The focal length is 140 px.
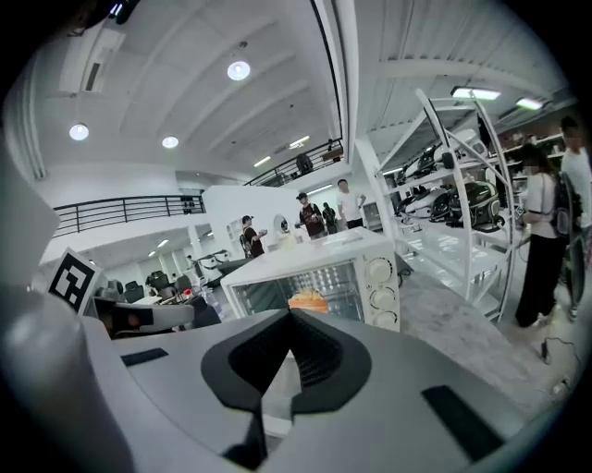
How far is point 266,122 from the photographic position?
14.264ft

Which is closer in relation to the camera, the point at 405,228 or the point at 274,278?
the point at 274,278

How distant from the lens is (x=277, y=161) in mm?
5547

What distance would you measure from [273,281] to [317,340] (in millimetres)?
517

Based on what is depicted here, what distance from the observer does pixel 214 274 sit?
4131mm

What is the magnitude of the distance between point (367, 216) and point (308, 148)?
3669 millimetres

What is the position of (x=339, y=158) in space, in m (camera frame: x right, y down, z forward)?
(1.780, -3.093, 4.783)

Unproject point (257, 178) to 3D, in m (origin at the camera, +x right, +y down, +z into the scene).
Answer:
(-1.535, -2.613, 5.700)

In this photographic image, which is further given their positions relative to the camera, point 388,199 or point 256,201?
point 256,201

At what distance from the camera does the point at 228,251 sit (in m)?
4.576

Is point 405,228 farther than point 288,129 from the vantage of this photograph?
No

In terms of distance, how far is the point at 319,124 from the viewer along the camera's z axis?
4.501 m

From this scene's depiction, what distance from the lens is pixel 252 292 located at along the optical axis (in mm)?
424

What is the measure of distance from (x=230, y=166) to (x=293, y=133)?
3.182 m

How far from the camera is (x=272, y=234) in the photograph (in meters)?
4.123

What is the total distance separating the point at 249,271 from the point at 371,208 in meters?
5.755

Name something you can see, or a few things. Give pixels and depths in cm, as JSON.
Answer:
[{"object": "knobs", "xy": [379, 268], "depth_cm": 23.2}]

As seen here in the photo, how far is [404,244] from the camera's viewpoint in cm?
202.0
